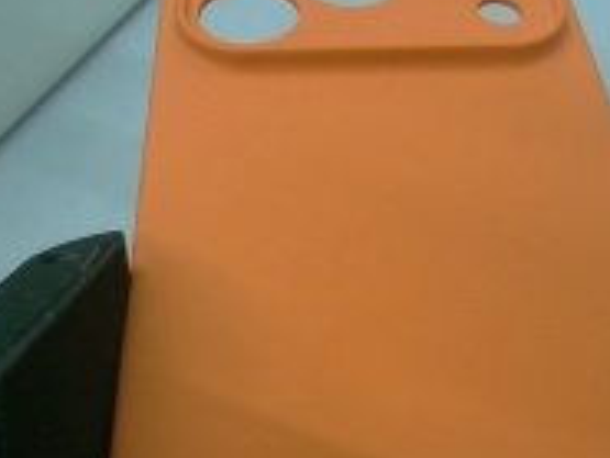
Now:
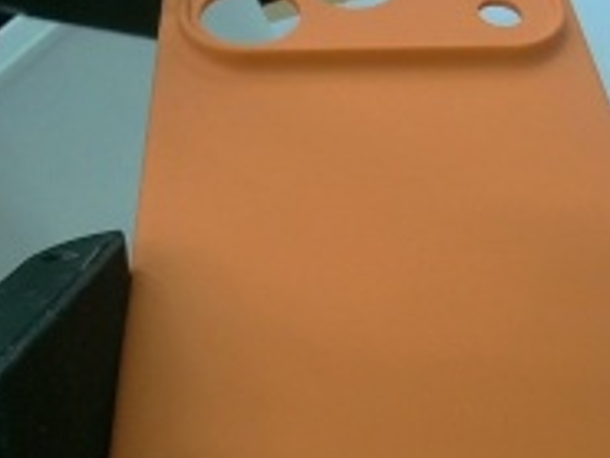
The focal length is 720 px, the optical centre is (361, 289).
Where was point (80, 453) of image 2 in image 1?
on the gripper
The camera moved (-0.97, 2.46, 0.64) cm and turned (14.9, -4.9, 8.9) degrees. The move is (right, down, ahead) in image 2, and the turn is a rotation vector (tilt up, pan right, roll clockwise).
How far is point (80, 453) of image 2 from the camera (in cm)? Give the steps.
In image 1: it moves with the camera, so can't triangulate
Depth by eye ≈ 7.4 cm
